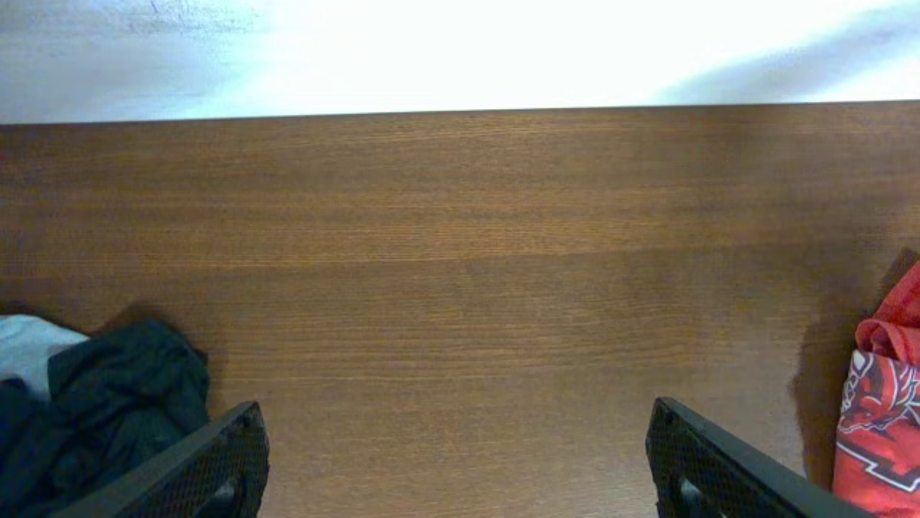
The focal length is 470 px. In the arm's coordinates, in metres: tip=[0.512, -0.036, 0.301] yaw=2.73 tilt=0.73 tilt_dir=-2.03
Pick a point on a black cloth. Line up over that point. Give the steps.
Black cloth: pixel (122, 410)
Going straight down, the gripper lands at: (443, 397)
Gap right in the picture ≈ -0.248 m
Gap up in the picture ≈ -0.012 m
Picture right, in the arm's axes = (cos(yaw), sin(yaw)) = (cos(2.73), sin(2.73)) = (-0.916, 0.400)
Picture up, in the arm's axes = (-sin(yaw), cos(yaw)) = (-0.400, -0.916)
Move = gap right × picture right + gap up × picture up = -0.248 × (-0.916, 0.400) + (-0.012) × (-0.400, -0.916) = (0.232, -0.088) m
Goal = tip + move = (0.512, -0.036) + (0.232, -0.088) = (0.744, -0.124) m
Distance to move = √(0.232² + (-0.088)²) = 0.248 m
Already lined up (within 0.02 m)? 0.248 ≥ 0.02, so no
